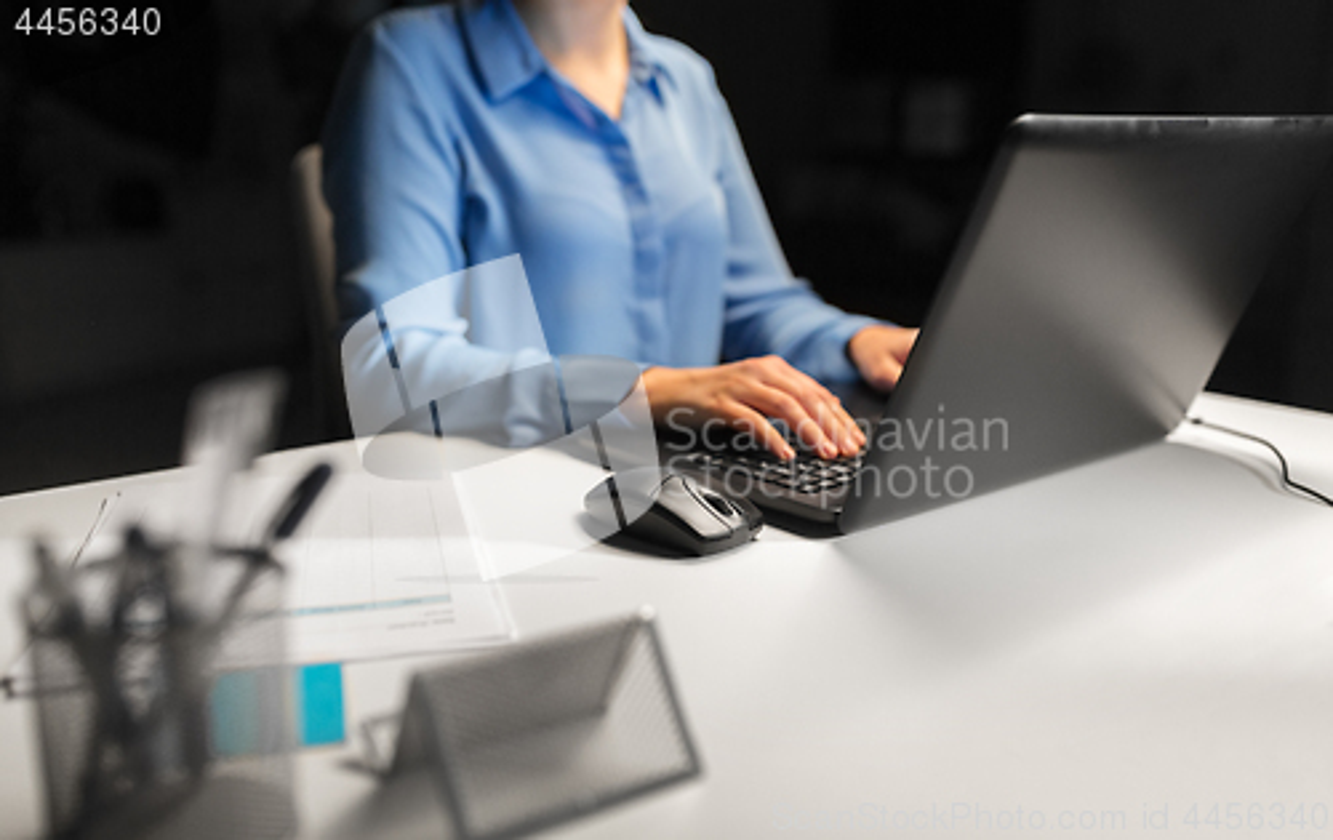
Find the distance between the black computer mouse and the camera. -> 69.9 centimeters
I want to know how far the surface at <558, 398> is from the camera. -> 87.0 centimeters
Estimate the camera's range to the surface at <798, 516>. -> 73.8 centimeters
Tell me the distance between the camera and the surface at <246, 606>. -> 44.7 centimeters
